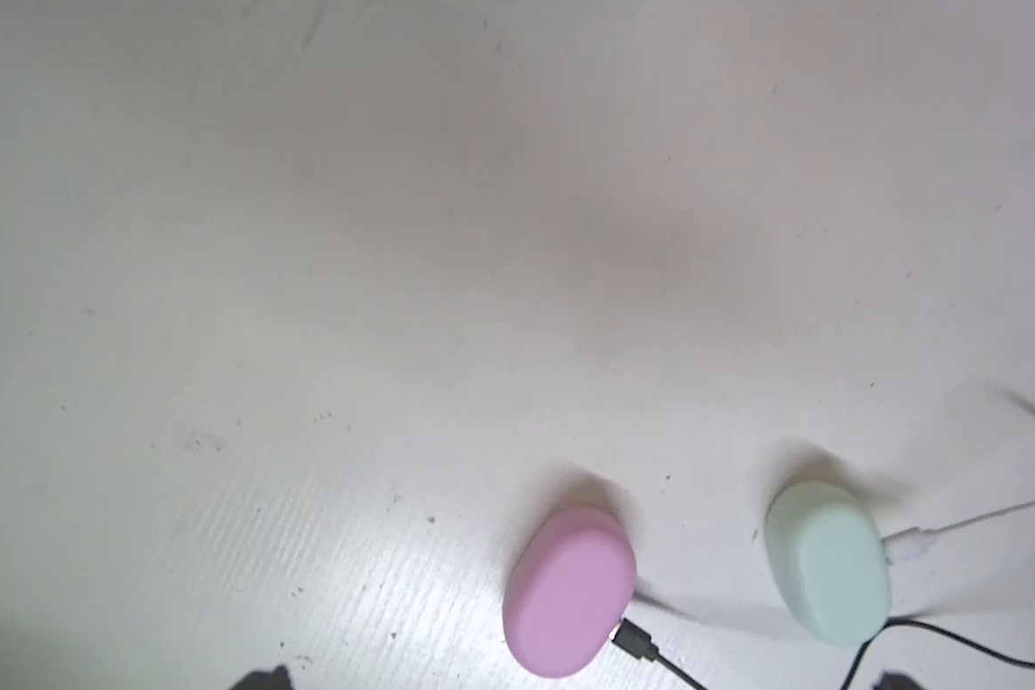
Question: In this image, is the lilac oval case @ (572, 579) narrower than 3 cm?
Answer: No.

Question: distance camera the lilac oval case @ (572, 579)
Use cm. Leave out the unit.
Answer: 22.4

